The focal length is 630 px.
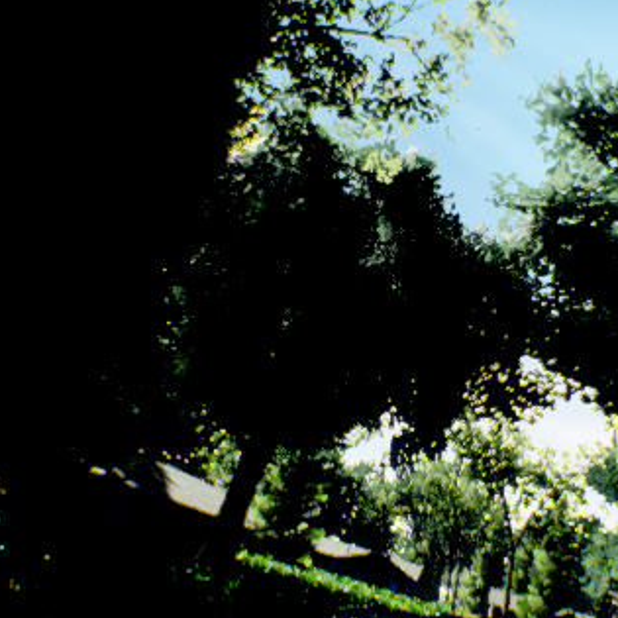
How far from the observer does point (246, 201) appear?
34988 millimetres

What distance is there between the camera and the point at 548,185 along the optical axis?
28.0 metres

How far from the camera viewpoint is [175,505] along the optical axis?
41725 millimetres

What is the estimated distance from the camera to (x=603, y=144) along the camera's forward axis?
3106 cm

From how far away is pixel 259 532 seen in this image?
220 feet

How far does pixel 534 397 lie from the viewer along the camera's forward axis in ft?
108

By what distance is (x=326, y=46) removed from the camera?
477 inches

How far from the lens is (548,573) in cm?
6585

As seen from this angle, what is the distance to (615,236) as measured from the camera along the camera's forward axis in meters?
28.8

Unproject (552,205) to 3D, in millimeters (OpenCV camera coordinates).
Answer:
(12845, -5524, 31131)
